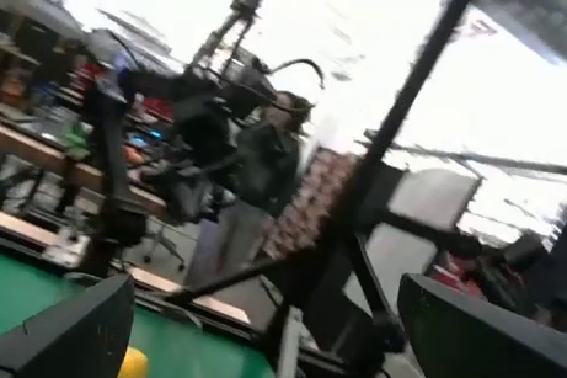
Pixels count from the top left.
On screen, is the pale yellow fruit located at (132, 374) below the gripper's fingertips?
yes
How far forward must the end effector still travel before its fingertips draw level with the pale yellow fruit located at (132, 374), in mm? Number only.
274
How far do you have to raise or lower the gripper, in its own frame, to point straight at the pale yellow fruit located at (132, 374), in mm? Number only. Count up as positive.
-263
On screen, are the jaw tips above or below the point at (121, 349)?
above
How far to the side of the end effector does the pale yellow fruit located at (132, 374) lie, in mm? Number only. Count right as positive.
-130
